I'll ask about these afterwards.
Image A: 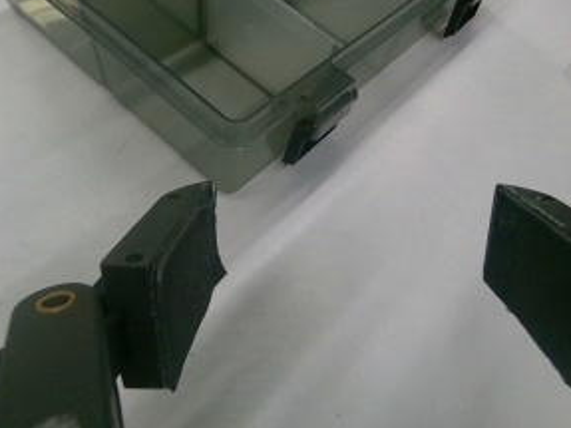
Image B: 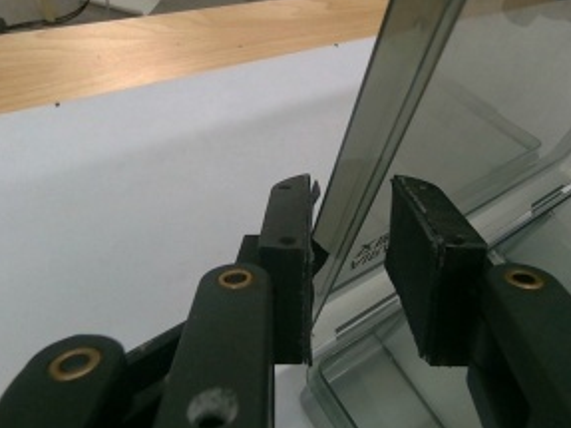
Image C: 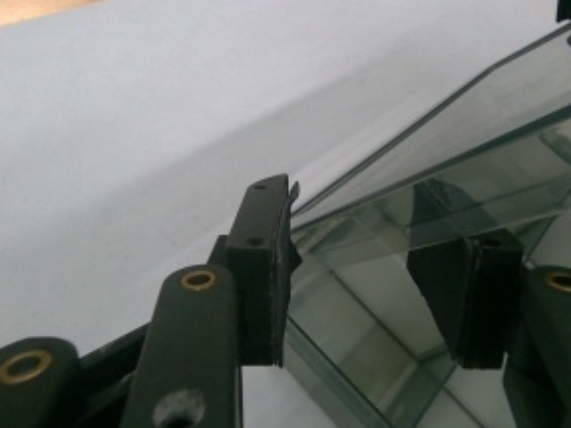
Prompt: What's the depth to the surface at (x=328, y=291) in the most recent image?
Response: 19.6cm

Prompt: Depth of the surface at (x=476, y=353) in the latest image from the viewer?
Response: 8.3cm

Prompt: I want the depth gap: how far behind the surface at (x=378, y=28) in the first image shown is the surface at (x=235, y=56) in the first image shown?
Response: 2.9cm

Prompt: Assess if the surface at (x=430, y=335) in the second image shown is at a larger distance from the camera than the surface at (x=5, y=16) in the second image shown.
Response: no

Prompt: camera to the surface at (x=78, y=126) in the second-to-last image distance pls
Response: 24.0cm

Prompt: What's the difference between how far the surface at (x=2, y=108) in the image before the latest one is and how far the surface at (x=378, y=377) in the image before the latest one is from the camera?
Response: 8.0cm

